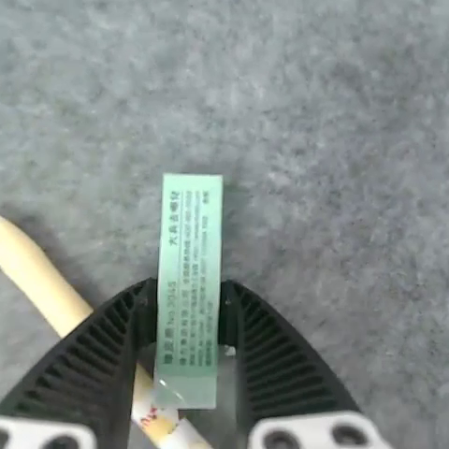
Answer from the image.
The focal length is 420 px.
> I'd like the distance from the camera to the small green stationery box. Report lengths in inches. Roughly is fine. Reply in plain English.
The camera's distance to the small green stationery box comes out to 5 in.
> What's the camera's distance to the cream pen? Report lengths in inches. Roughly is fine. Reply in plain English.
The cream pen is at a depth of 5 in.
